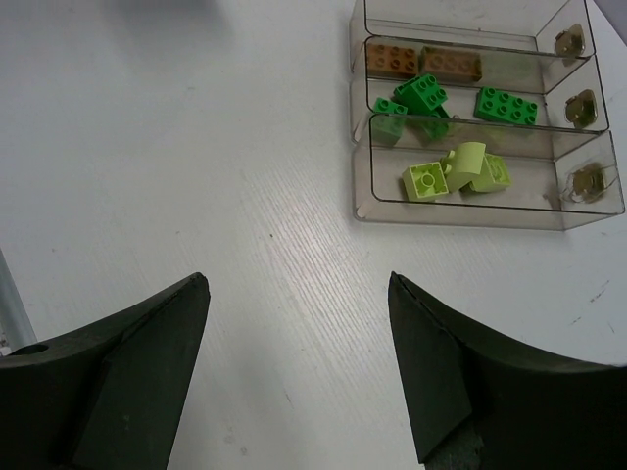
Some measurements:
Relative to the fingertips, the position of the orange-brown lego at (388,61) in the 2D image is higher.
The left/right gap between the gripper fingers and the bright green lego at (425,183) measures 11.3 cm to the right.
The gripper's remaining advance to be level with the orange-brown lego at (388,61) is 31.7 cm.
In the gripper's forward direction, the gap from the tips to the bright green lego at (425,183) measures 19.6 cm.
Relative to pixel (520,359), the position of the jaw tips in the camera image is higher.
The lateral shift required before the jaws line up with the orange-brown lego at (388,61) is 8.2 cm to the right.
